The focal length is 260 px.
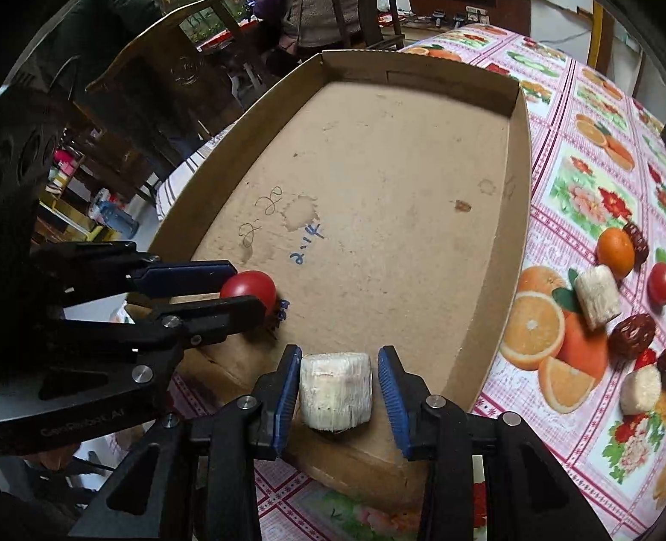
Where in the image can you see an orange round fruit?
[615,252]

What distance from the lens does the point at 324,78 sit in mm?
233

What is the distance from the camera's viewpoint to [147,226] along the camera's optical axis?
1647 mm

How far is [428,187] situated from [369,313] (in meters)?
0.091

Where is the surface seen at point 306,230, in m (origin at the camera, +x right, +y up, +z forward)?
(-0.017, 0.025, 0.166)

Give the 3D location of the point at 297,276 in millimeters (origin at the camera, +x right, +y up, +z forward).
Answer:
(-21, -4, 155)

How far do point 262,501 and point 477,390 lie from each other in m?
0.143

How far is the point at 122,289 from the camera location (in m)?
0.106

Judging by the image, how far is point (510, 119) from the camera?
0.555ft

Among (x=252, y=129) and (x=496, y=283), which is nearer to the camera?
(x=496, y=283)

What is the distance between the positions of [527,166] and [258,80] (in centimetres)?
181.8

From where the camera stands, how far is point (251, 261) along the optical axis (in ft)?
0.549

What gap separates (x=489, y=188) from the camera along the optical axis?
150mm

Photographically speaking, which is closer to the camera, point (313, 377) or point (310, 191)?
point (313, 377)

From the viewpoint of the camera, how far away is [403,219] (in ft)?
0.504

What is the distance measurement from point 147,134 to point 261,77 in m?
1.149

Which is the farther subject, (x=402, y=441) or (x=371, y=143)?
(x=371, y=143)

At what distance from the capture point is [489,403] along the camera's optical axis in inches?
4.17
